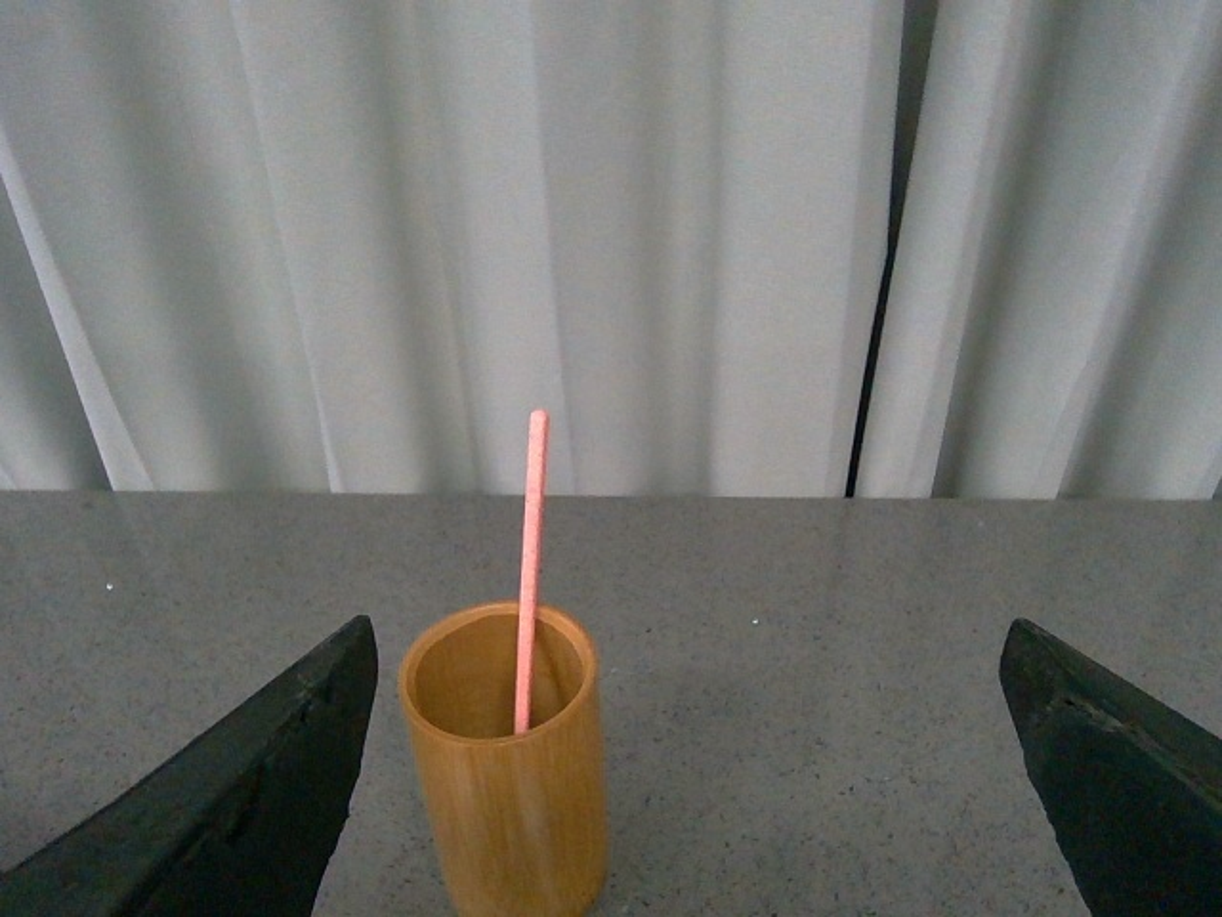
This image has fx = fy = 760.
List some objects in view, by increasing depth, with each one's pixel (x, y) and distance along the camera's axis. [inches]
1. brown cup: [518, 822]; 11.4 in
2. pink straw: [537, 446]; 13.0 in
3. white curtain: [254, 243]; 23.9 in

